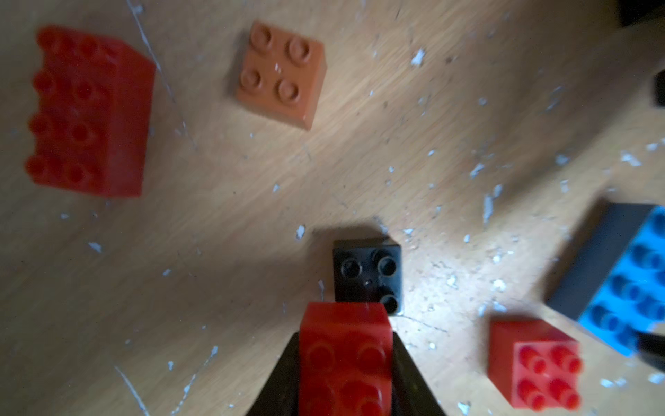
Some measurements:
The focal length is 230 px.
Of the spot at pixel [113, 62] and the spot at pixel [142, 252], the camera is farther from the spot at pixel [142, 252].
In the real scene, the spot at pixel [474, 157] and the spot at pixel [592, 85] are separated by 7.1 cm, point to point.
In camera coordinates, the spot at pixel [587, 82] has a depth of 12.2 cm.
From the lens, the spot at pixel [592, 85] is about 12.2 cm away.
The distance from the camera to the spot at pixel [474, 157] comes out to 12.3 cm.
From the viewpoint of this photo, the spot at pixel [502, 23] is 11.8 cm away.
